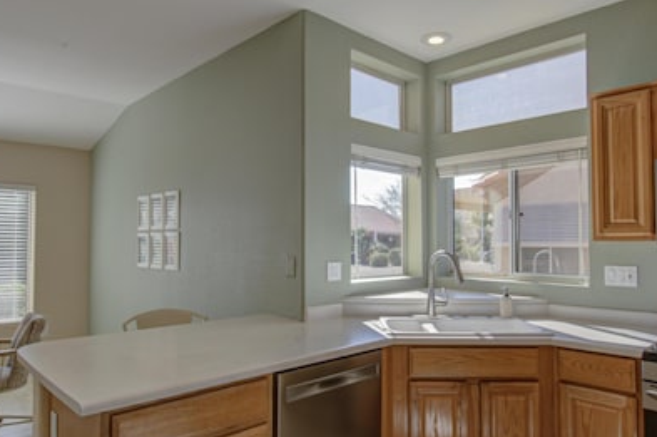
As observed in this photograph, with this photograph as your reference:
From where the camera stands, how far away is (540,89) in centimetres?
308

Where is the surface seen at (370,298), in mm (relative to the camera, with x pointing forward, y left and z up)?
(2971, -269, -503)

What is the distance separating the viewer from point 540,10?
2.78 m

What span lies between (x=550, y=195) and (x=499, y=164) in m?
0.39

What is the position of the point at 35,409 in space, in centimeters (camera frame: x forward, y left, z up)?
(182, 108, -71)

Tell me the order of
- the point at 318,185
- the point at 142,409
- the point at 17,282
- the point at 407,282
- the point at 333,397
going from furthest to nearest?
the point at 17,282 > the point at 407,282 > the point at 318,185 > the point at 333,397 > the point at 142,409

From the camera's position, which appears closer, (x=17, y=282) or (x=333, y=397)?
(x=333, y=397)

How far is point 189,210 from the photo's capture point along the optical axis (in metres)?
3.87

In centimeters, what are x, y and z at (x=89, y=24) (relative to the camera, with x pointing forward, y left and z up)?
(310, 150, 123)

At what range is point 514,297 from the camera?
294 cm

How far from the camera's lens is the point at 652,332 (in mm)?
2342

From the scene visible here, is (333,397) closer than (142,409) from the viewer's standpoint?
No

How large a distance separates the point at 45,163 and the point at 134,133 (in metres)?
1.42

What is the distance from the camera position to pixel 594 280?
2685mm

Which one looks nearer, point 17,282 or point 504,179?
point 504,179

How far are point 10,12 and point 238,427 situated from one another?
9.16ft

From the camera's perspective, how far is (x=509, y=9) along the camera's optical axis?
2765mm

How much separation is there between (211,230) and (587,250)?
8.44ft

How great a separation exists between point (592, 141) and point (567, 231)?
0.69m

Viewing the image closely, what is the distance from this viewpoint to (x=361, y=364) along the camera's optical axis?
220 cm

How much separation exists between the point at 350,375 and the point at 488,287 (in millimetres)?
1525

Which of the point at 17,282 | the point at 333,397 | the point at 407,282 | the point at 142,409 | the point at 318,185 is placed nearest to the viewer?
the point at 142,409

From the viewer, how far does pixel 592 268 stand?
8.85 ft
